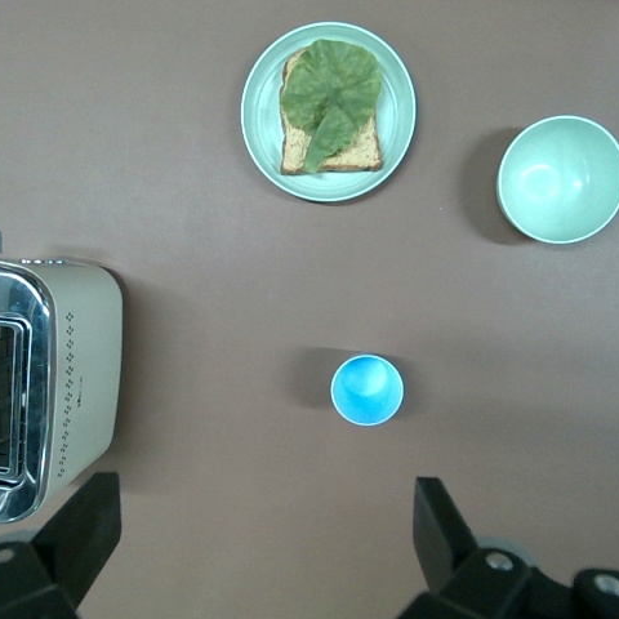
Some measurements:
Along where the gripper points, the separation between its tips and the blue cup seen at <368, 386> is 43.4 centimeters.
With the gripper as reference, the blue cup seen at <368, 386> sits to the right.
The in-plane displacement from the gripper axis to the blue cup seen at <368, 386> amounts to 9.2 centimeters right and 6.1 centimeters down.
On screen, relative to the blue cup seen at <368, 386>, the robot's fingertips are lower.
